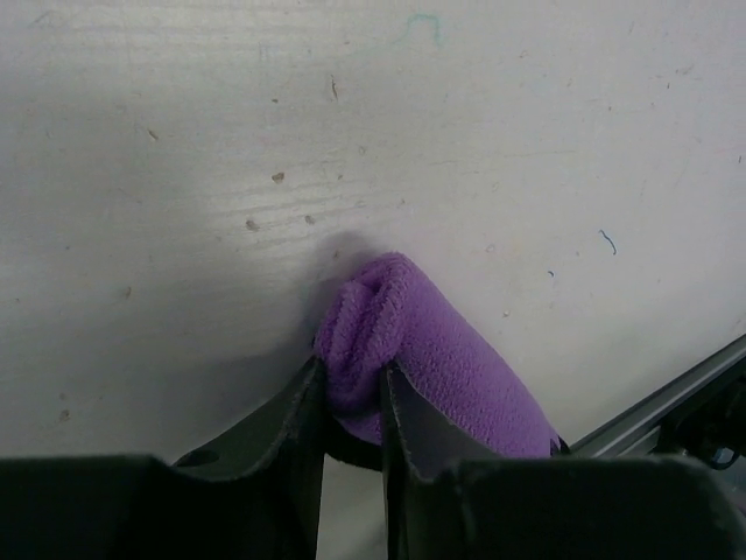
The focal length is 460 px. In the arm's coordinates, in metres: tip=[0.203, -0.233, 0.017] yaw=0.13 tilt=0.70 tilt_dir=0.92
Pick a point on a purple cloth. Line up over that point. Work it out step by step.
Purple cloth: at (389, 314)
Spot straight below the gripper: (337, 342)
Offset right in the picture ~ 0.005 m
Offset up in the picture ~ 0.020 m
Picture right, in the arm's axes = (cos(yaw), sin(yaw)) = (cos(0.13), sin(0.13)) = (0.992, 0.130)
Picture up, in the arm's axes = (-sin(yaw), cos(yaw)) = (-0.130, 0.992)
Move = offset right * picture right + offset up * picture up = 0.005 * (0.992, 0.130) + 0.020 * (-0.130, 0.992) = (0.002, 0.020) m
Target = tip + move = (0.203, -0.233) + (0.002, 0.020) = (0.205, -0.213) m
Distance to move = sqrt(0.002**2 + 0.020**2) = 0.02010 m
Lined up before the move (within 0.02 m)? 0.02010 >= 0.02, so no
